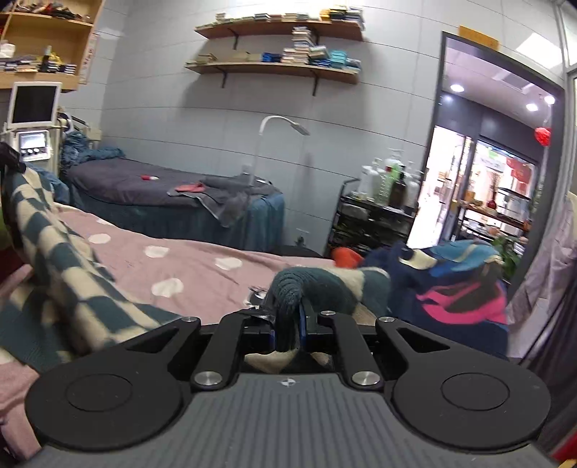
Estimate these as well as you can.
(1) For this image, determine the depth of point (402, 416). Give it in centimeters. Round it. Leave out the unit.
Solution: 4
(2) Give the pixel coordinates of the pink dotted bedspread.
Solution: (202, 266)
